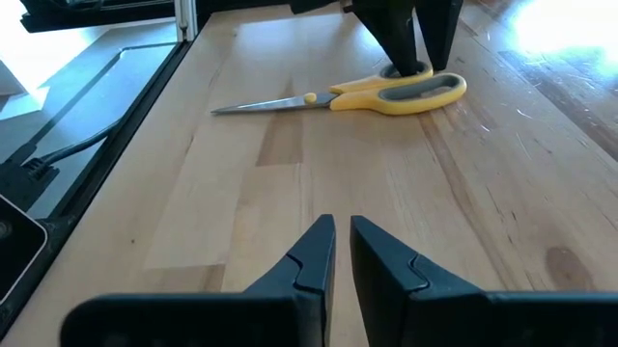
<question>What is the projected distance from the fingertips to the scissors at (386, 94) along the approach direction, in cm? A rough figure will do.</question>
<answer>14</answer>
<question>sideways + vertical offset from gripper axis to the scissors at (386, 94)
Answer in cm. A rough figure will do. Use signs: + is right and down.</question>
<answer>[4, -3]</answer>
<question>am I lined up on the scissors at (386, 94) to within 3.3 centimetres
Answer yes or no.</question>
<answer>no</answer>
